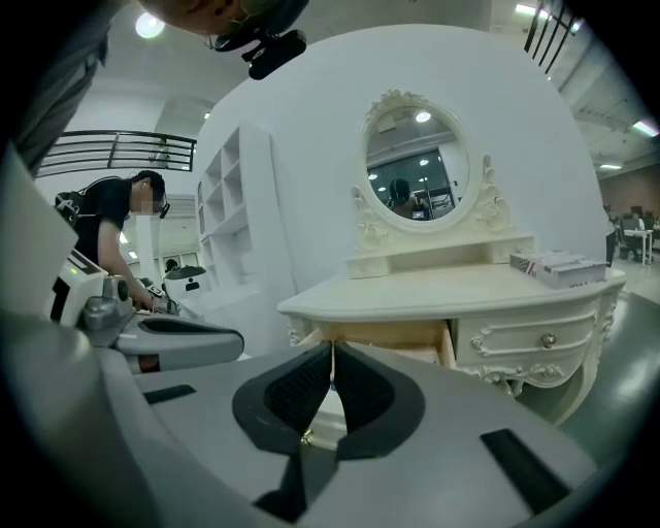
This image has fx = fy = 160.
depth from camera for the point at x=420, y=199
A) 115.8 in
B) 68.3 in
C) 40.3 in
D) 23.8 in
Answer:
D
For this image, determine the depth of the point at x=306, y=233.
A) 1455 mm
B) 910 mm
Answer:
B
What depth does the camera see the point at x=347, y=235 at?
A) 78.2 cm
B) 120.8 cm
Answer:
A
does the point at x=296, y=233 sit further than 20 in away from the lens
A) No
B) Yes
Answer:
B
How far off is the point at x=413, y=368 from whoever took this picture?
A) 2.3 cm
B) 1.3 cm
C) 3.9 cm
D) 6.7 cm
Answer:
D
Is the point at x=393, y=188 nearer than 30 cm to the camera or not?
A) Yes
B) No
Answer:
B
